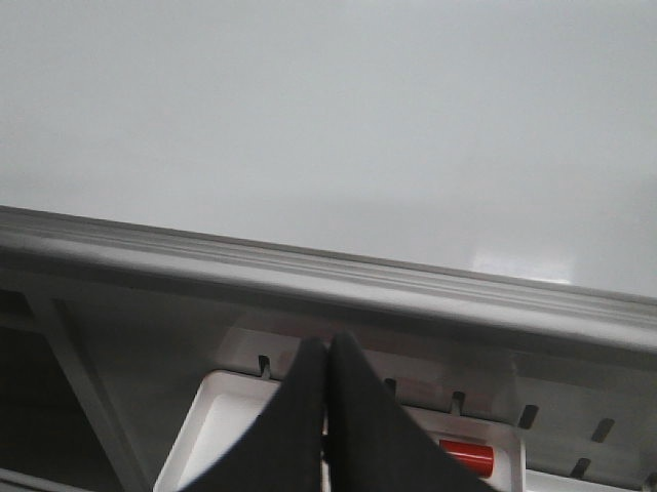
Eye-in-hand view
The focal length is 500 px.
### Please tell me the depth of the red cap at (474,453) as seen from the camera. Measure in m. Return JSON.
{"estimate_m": 0.30}

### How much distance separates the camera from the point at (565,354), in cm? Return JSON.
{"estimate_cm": 21}

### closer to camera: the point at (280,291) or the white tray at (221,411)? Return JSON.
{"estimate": "point at (280,291)"}

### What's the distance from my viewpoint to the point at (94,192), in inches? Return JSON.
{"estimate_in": 9}

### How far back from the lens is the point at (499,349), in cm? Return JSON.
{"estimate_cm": 22}

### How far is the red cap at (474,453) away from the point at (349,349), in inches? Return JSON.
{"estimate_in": 9}

